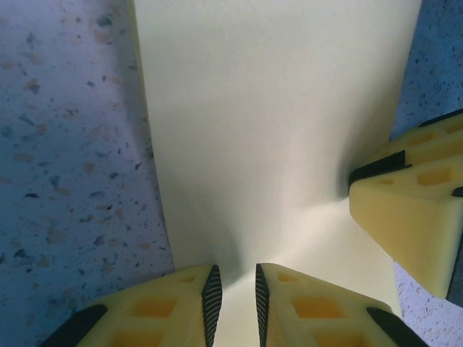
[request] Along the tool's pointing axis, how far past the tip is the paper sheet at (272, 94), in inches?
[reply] 0.9 in
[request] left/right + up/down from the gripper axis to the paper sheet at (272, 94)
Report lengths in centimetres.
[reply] Right: 1.1 cm, up: 5.5 cm
